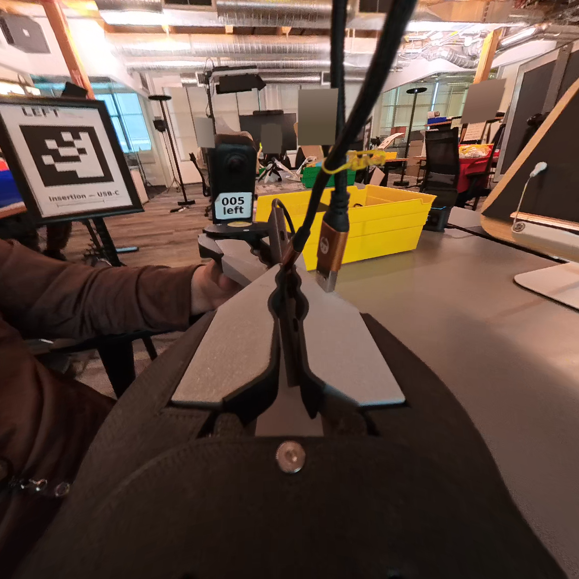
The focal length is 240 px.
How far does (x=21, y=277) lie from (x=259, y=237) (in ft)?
1.04

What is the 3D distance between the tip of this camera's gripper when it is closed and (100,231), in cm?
84.5

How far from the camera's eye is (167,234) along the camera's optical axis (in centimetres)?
327.1

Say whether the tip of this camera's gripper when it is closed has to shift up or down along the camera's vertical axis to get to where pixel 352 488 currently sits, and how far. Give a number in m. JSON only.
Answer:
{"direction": "down", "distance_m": 0.051}

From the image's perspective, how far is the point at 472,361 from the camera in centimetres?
24.0

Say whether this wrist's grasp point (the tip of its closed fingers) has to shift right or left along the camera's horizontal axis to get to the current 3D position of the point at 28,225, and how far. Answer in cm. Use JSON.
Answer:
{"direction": "left", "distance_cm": 150.1}

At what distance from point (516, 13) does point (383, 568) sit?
7.36 m

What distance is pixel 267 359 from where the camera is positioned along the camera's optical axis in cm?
7.6

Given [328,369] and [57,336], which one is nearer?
[328,369]

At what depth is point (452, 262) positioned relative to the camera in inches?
17.07

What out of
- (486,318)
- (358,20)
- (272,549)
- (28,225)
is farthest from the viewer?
(358,20)

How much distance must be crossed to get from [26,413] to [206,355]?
10.82 inches

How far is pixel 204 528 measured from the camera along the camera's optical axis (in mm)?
41

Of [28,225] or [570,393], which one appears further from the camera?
[28,225]

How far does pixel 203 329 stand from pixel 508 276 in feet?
1.57

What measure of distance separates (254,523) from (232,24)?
5382 millimetres

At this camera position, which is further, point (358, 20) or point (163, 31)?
point (163, 31)

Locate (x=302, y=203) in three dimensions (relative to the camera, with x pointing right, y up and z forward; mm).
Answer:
(29, 201, 567)

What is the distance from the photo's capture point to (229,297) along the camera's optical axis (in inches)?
11.57

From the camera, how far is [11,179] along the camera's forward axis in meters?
1.34

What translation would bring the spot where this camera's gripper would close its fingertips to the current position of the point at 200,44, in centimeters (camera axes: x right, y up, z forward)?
(-171.3, 468.2, 450.3)

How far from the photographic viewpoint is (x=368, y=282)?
389 mm

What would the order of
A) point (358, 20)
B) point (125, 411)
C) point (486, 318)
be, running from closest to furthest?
point (125, 411), point (486, 318), point (358, 20)

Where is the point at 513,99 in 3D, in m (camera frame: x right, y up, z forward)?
(0.664, 0.562, 0.721)

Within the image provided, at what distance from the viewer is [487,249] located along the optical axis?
1.564 feet

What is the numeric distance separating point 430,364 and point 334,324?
7.98 inches

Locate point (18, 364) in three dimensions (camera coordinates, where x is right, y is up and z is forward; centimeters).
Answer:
(-28.5, -7.8, 25.5)
